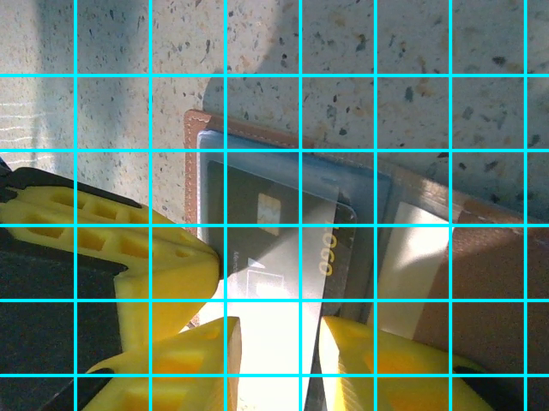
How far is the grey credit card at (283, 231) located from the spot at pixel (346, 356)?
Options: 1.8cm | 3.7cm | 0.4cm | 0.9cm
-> 3.7cm
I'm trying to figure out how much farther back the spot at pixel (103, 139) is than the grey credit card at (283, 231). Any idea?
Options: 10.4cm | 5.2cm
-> 10.4cm
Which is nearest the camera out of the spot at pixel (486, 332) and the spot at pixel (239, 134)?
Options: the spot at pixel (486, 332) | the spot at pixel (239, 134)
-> the spot at pixel (486, 332)
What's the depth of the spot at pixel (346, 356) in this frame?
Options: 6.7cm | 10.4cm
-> 6.7cm
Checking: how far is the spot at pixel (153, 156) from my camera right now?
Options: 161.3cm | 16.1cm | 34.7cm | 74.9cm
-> 16.1cm
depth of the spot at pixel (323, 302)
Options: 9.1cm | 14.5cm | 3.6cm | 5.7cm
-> 9.1cm
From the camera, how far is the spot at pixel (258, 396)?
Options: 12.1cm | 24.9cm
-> 12.1cm
